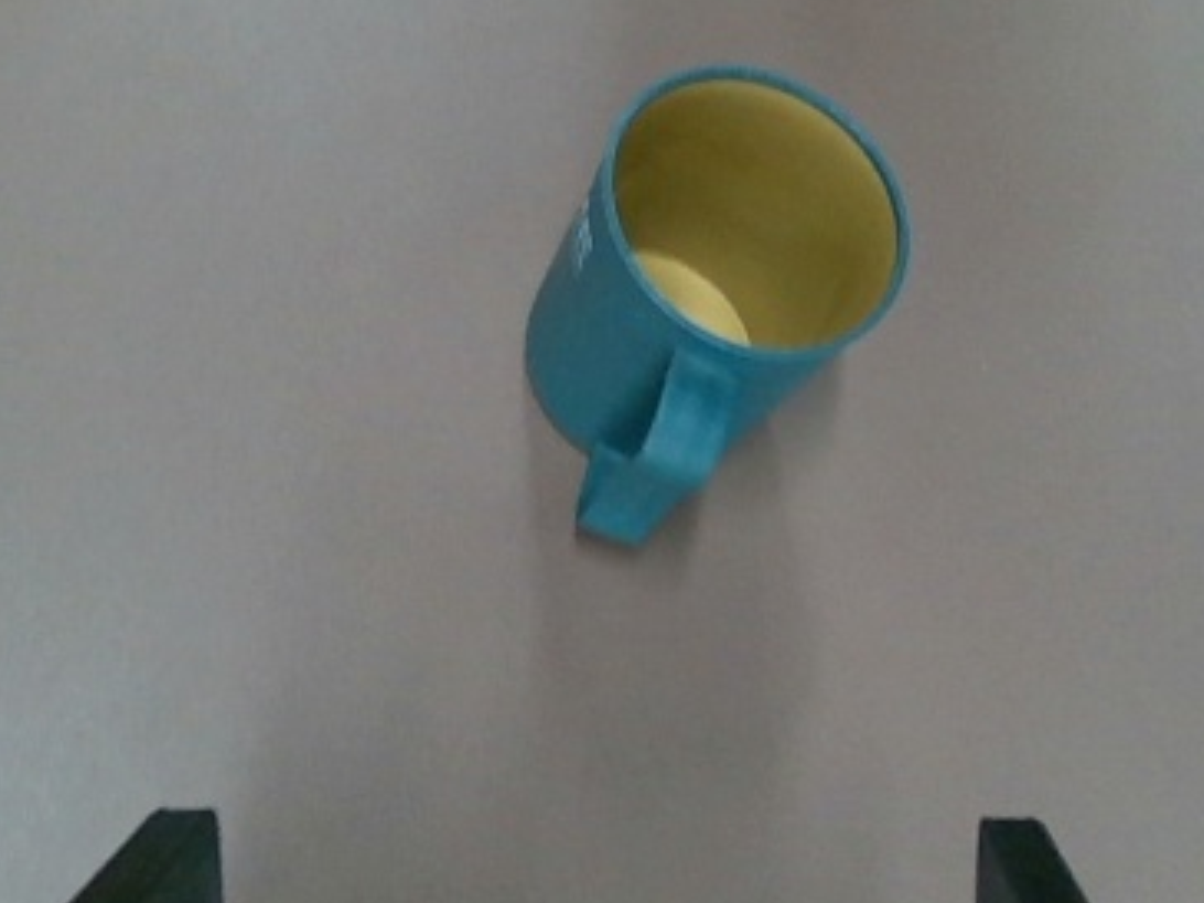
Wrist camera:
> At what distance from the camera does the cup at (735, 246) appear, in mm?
373 millimeters
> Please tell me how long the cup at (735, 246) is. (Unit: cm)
11.5 centimeters
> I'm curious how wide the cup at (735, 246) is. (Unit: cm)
6.9 centimeters
